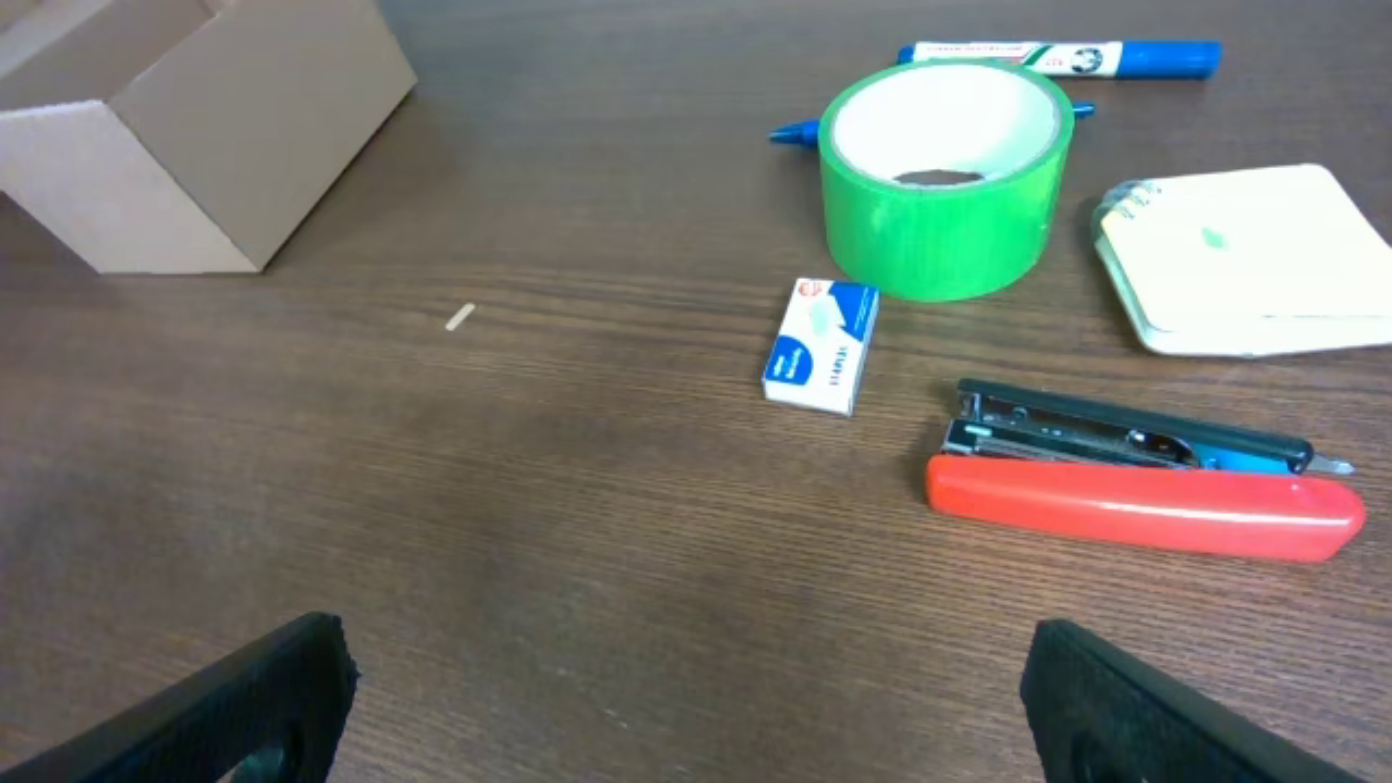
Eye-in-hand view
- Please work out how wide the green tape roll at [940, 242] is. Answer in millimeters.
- Around 83mm, I'd say.
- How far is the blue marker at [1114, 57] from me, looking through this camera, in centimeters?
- Approximately 32.5cm.
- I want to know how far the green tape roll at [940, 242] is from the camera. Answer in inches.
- Around 9.9in.
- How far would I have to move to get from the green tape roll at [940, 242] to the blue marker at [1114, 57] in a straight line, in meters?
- It comes to 0.166m.
